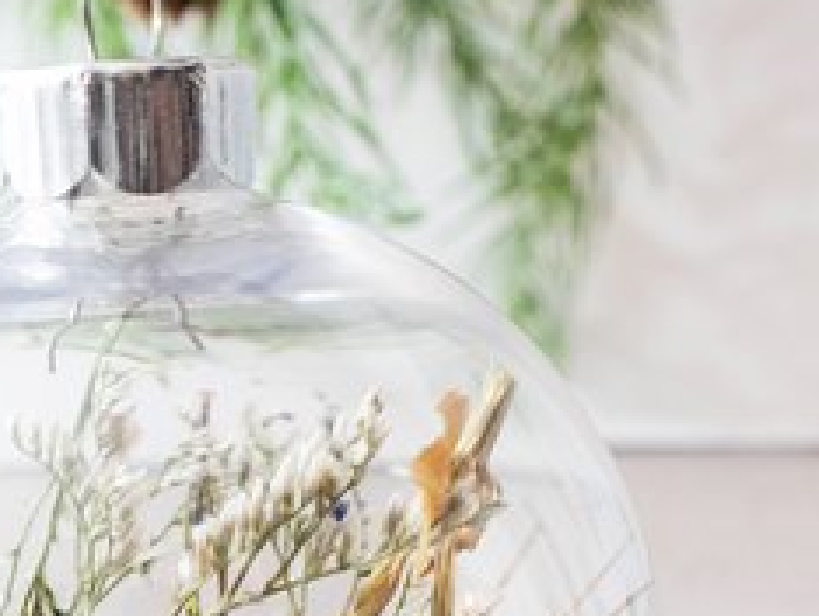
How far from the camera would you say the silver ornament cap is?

13.4 inches

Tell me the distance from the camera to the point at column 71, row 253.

13.4 inches

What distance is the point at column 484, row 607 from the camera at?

13.2 inches

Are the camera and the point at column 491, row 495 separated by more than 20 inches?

No

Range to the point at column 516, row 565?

13.3 inches

